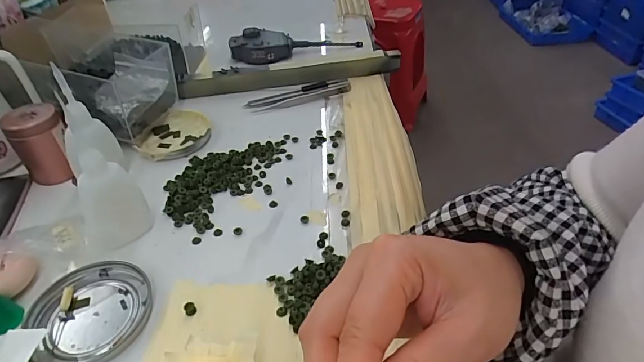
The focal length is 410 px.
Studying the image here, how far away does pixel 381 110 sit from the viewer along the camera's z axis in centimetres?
46.2

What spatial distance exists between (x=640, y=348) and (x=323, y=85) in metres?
0.391

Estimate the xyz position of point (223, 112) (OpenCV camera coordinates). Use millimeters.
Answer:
(-113, -79, 467)

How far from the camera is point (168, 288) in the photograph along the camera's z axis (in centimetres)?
29.4

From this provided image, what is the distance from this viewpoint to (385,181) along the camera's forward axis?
0.369 m

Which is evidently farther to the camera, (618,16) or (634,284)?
(618,16)

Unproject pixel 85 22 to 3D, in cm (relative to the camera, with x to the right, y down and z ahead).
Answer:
(-32.2, -21.6, 55.4)

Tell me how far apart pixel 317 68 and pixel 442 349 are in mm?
409

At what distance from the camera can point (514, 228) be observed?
205 mm

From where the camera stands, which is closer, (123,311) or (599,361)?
(599,361)

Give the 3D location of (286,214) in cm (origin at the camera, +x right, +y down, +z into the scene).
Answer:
(-3.0, 2.9, 34.6)

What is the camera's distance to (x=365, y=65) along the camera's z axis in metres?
0.520

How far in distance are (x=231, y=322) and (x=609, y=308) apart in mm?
227

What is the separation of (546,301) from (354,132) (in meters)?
0.257

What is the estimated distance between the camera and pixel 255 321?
0.902ft

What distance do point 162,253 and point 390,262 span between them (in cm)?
21.4

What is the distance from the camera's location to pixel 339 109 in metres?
0.471

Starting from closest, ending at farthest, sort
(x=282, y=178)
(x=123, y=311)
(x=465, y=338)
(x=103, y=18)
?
(x=465, y=338) < (x=123, y=311) < (x=282, y=178) < (x=103, y=18)

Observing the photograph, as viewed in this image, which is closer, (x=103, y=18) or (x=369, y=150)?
(x=369, y=150)

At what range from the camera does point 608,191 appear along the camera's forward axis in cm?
28.9

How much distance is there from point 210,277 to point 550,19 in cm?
280.0

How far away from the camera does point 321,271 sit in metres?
0.295

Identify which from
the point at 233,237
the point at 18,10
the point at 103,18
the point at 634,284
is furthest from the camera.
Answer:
the point at 103,18
